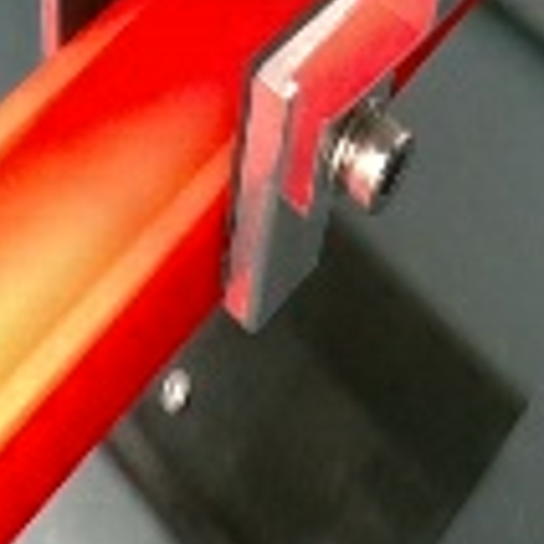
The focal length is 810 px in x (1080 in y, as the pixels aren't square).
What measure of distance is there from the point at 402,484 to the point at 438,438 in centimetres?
1.8

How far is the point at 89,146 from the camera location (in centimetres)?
13.6

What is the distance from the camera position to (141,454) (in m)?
0.251

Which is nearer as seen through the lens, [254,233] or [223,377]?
[254,233]

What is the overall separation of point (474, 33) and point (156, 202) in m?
0.280

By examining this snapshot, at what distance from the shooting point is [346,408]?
0.313 metres

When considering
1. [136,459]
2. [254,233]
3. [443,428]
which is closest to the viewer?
[254,233]

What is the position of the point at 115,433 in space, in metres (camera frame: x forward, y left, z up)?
(0.251, 0.050, -0.039)

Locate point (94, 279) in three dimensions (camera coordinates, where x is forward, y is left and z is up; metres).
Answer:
(0.124, 0.028, -0.001)

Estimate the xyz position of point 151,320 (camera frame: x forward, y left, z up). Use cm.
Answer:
(13.3, 2.0, -0.6)

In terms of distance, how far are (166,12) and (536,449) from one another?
8.70 inches

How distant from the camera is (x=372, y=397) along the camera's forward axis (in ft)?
1.017

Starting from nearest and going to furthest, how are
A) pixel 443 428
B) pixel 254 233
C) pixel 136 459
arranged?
pixel 254 233
pixel 136 459
pixel 443 428

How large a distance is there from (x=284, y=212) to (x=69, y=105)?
0.040m

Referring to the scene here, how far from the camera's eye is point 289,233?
5.48 inches

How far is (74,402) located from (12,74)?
276 mm

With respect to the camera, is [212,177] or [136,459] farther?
[136,459]

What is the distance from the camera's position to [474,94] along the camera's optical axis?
1.216ft

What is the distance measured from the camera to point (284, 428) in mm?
309

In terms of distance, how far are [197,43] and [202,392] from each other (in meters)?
0.176

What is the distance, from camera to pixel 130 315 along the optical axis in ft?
0.416

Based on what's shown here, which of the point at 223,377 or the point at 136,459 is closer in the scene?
the point at 136,459

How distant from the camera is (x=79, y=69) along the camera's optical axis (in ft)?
0.459
